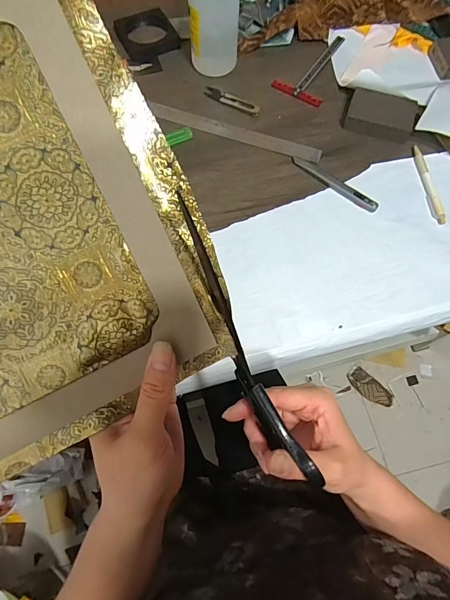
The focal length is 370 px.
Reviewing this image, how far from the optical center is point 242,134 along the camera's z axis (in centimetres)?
57.1

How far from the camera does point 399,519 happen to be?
319 mm

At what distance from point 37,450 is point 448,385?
3.997ft

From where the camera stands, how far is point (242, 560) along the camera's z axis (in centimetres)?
35.1

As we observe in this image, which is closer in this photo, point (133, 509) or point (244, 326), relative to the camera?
point (133, 509)

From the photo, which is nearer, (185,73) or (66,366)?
(66,366)

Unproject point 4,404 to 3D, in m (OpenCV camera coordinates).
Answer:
(-0.136, 0.064, 0.227)

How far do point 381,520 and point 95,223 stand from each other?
1.100 ft

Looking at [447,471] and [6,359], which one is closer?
[6,359]

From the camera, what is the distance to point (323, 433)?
301 millimetres

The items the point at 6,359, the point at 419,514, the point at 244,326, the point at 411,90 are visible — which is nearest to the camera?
the point at 6,359

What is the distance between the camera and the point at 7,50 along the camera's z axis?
7.67 inches

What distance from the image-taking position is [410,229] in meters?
0.52

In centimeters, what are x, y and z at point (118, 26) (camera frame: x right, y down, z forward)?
(-18.4, -47.0, 63.4)

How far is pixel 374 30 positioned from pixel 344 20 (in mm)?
55

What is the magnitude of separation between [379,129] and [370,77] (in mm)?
79

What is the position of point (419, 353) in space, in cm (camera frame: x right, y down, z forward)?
(61.6, 17.0, 116.8)

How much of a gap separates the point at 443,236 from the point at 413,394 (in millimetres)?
770

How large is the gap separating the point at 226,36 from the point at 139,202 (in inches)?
19.84

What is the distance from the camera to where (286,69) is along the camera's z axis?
62.6 cm

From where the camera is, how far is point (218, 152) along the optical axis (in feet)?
1.84

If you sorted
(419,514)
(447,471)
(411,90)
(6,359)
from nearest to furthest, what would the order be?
(6,359) → (419,514) → (411,90) → (447,471)

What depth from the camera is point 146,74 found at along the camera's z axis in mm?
609
